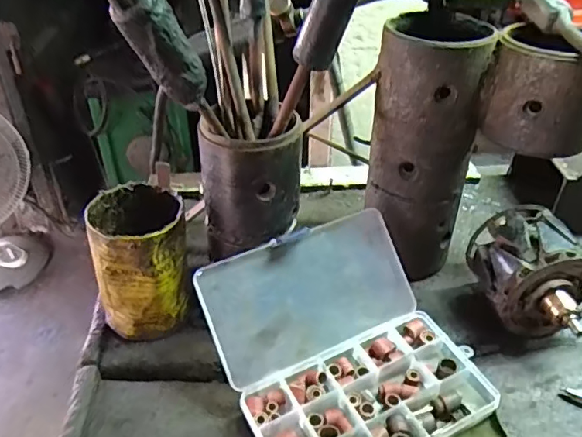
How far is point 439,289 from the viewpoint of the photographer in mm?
512

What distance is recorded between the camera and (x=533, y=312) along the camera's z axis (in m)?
0.45

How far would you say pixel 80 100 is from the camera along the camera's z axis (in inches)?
71.72

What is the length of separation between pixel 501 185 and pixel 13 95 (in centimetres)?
159.5

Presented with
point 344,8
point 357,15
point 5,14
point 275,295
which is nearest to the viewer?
point 344,8

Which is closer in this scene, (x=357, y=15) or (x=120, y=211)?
(x=120, y=211)

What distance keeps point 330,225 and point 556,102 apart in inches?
7.71

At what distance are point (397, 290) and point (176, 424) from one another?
21.1cm

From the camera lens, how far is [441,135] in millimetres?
430

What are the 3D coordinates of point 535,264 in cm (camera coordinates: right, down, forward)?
(19.5, 3.7, 42.5)

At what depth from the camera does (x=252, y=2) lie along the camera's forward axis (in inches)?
15.40

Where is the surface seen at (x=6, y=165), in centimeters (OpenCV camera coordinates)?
(-88.9, -16.6, 165.8)

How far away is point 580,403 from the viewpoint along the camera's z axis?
16.32 inches

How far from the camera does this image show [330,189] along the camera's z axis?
0.64 meters

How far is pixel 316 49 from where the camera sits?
0.35 m

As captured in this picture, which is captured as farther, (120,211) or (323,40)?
(120,211)

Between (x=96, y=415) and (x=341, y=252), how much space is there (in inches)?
9.12

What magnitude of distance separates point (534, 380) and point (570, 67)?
245mm

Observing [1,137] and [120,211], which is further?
[1,137]

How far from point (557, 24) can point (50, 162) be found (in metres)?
1.84

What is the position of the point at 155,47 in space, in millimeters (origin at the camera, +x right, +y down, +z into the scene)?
(-79, -99, 307)

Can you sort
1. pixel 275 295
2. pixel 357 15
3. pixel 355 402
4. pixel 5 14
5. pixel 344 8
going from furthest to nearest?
pixel 5 14, pixel 357 15, pixel 275 295, pixel 355 402, pixel 344 8

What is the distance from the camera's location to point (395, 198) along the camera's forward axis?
1.566 ft
